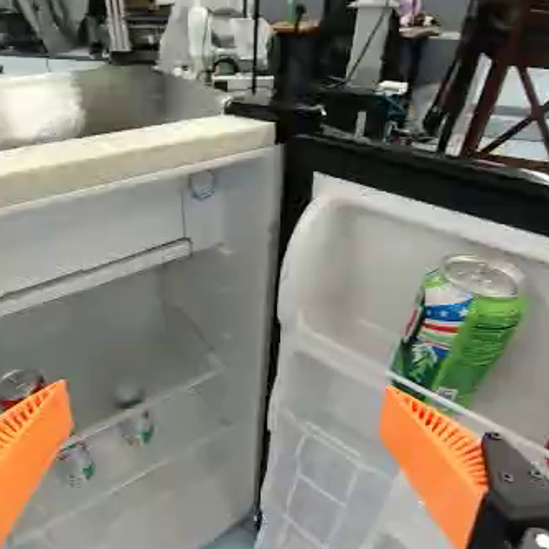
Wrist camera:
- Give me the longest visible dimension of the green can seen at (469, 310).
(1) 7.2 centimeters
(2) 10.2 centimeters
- 2
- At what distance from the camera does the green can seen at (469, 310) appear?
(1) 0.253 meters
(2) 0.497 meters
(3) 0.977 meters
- 1
